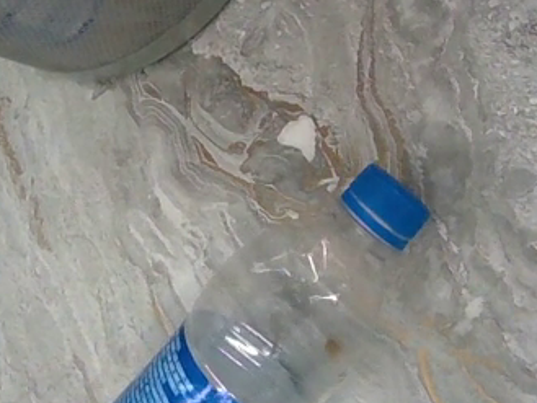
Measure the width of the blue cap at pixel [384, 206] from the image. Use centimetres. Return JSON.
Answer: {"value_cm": 2.1}
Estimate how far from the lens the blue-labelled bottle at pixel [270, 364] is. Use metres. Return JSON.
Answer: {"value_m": 0.241}
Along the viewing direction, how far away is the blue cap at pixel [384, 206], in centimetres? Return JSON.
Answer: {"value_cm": 22.8}
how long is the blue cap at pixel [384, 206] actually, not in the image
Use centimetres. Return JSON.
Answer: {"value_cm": 3.0}
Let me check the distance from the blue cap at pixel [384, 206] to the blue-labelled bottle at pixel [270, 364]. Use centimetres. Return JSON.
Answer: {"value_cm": 7.5}
